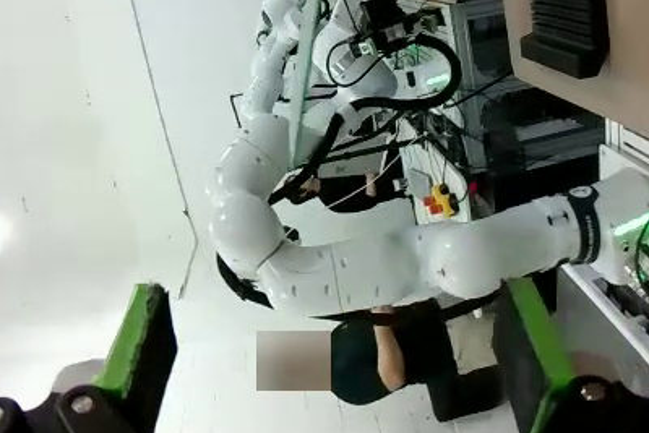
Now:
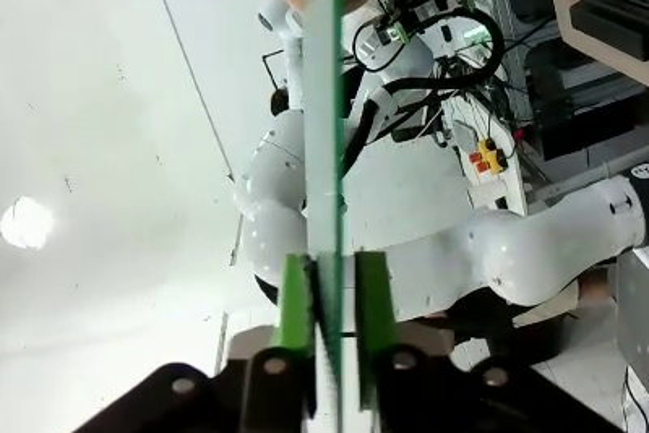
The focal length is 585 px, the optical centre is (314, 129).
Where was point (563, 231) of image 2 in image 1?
[504, 234]
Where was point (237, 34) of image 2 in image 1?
[206, 73]
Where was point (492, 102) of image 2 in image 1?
[448, 150]
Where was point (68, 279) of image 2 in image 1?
[15, 297]
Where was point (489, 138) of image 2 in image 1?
[443, 184]
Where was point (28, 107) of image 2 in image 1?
out of view
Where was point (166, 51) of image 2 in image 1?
[135, 81]
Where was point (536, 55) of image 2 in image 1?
[493, 113]
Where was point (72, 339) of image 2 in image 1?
[14, 355]
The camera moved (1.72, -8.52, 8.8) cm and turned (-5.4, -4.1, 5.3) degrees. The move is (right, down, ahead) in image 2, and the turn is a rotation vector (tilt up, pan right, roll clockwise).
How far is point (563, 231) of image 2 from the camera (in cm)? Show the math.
Same point in image 1: (504, 234)
Lens distortion: too large to triangulate
Estimated depth: about 73.9 cm
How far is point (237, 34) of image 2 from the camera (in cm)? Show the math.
Same point in image 1: (206, 73)
Lens distortion: small
With the camera's turn undone = (206, 73) rotated by (5.4, 4.1, -5.3) degrees = (240, 26)
Shift in y = 26 - 34 = -8 px, too small to triangulate
Estimated depth: about 525.5 cm
